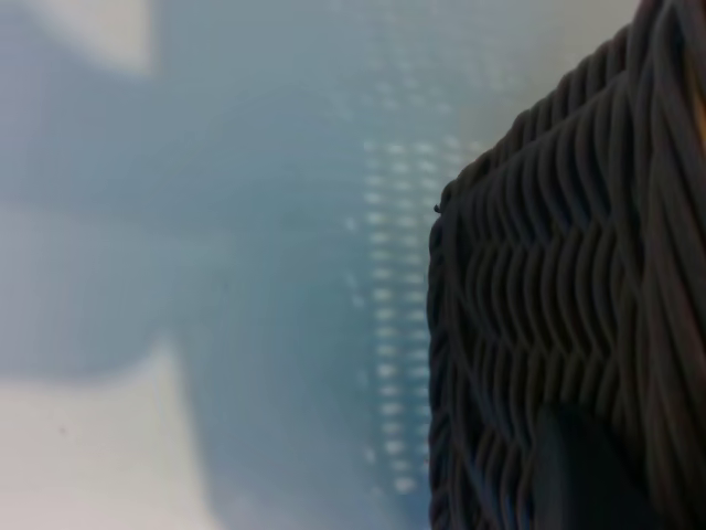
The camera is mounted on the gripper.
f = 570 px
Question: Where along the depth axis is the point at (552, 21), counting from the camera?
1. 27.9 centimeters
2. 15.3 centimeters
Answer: 1

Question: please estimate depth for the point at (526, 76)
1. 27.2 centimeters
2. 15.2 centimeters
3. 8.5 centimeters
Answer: 1

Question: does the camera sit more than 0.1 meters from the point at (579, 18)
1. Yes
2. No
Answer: 1

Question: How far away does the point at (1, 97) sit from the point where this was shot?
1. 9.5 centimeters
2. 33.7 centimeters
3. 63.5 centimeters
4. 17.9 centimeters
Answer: 4

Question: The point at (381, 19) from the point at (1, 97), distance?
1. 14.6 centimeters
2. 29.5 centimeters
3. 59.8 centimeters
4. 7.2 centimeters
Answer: 1

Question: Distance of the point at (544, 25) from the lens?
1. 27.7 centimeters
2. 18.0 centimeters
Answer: 1

